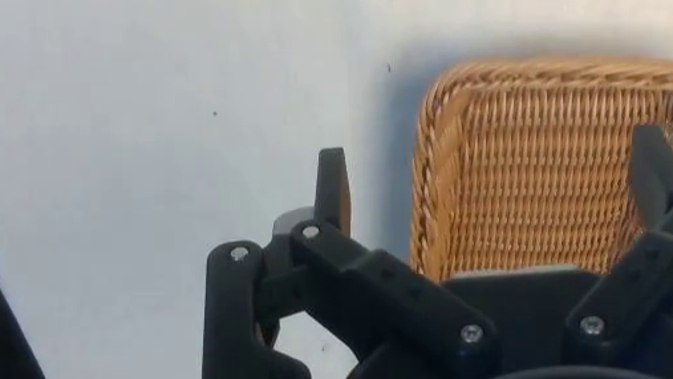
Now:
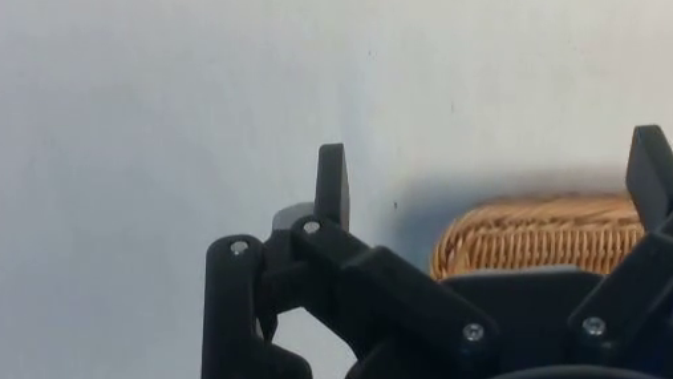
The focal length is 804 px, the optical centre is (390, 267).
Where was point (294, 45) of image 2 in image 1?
out of view
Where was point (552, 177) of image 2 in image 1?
[547, 40]
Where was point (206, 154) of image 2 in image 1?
[199, 11]
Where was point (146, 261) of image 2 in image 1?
[147, 123]
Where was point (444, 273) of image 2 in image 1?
[432, 130]
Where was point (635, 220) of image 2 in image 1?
[623, 77]
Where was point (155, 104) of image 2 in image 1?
out of view
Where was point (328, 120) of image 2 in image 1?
out of view
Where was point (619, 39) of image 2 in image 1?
out of view
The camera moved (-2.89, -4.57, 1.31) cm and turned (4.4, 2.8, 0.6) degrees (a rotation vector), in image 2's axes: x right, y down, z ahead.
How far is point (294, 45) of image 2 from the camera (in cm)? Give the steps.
In image 1: out of view, so can't triangulate
Depth ≈ 42.2 cm
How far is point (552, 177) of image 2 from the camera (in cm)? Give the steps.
In image 1: (547, 40)
Lens distortion: small
Without the rotation = (547, 40) rotated by (-4.4, -2.8, -0.6) degrees = (502, 106)
Disparity in y = 106 - 177 = -71 px
Pixels from centre = 106 - 267 = -161 px
Depth = (focal length × move down - pixels from centre × move ahead) / disparity = (804 × (-4.57) - (-161) × 1.31) / (-71) = (-3674.28 - (-210.91)) / (-71) = -3463.37 / (-71) = 48.8 cm
